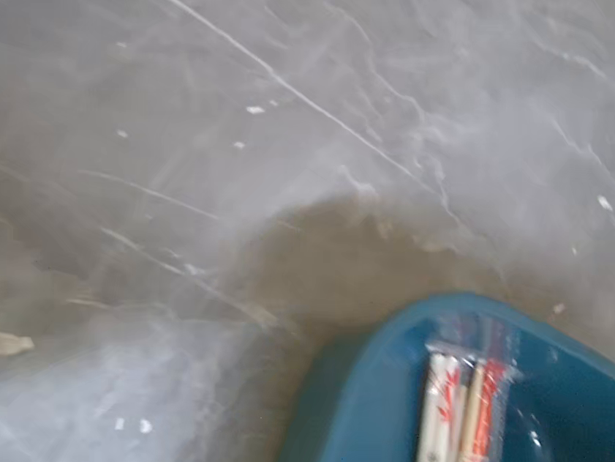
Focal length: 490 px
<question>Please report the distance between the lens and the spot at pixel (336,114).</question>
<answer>23.3 cm</answer>
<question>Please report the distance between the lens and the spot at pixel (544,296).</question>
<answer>26.6 cm</answer>
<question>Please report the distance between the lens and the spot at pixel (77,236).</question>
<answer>17.8 cm</answer>
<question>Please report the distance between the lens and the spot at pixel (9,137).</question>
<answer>17.5 cm</answer>
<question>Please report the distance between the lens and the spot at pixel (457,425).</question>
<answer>22.1 cm</answer>
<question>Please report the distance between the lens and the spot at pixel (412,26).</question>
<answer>25.8 cm</answer>
